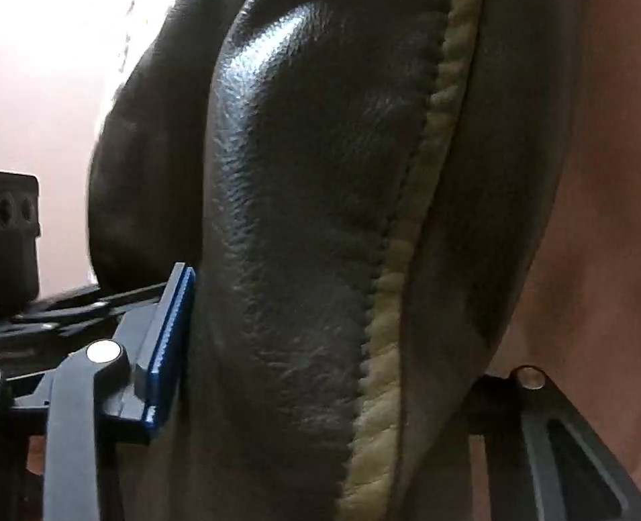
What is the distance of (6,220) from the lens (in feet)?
0.65

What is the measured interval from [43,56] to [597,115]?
1.73 metres

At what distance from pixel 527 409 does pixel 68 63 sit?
1736mm

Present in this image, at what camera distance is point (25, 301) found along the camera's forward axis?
0.21m

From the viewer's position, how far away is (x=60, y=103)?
128.8 centimetres

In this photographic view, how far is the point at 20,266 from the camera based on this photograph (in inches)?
8.24

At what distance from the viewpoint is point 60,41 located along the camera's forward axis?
1.20 meters

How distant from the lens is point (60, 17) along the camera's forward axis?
3.824ft

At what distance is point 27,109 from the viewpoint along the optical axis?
3.972 feet

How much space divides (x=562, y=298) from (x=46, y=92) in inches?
67.39

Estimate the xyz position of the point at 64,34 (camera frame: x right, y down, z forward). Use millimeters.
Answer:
(-990, -846, 1200)

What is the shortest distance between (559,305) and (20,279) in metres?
0.27

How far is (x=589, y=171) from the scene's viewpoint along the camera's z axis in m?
0.09

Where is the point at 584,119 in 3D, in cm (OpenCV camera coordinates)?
(7.0, -3.1, 8.6)

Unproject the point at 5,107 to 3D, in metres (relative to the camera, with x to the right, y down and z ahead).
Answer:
(-1.187, -0.529, 1.152)

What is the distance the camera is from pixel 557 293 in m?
0.10
